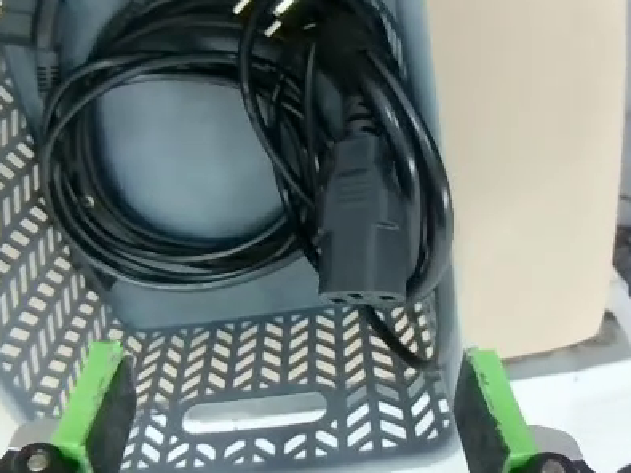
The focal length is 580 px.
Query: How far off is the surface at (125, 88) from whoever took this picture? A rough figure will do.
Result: The depth is 30 cm.
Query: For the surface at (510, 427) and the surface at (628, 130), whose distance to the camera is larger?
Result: Probably the surface at (628, 130).
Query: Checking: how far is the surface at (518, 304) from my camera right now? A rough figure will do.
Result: 37 cm, roughly.
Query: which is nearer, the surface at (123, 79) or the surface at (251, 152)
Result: The surface at (123, 79), by the look of it.
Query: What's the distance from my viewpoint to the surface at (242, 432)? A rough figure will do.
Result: Maybe 30 cm.
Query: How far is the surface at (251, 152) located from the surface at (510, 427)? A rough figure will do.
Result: 23 cm or so.
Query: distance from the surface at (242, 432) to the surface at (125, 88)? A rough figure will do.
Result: They're about 20 cm apart.
